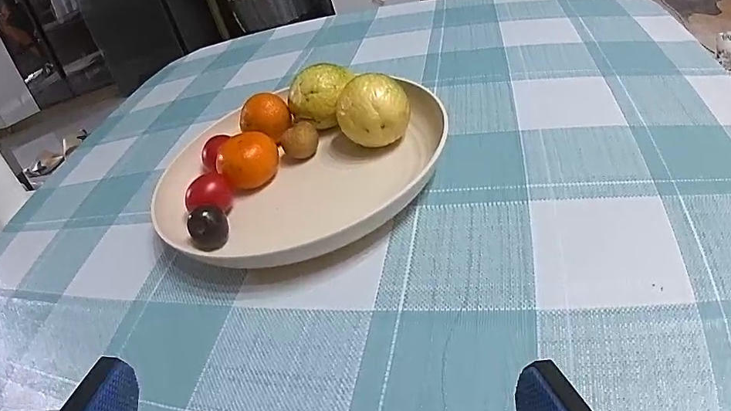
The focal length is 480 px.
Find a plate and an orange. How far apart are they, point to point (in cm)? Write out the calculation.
Plate: pixel (333, 198), depth ≈ 29.7 cm
Orange: pixel (247, 157), depth ≈ 31.0 cm
Difference across the image ≈ 6.4 cm
Depth difference = 31.0 - 29.7 = 1.3 cm
Distance = √(difference across the image² + depth difference²) = √(6.4² + 1.3²) = 6.5 cm
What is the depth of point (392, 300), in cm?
22.9
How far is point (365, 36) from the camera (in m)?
0.513
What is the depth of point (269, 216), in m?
0.301
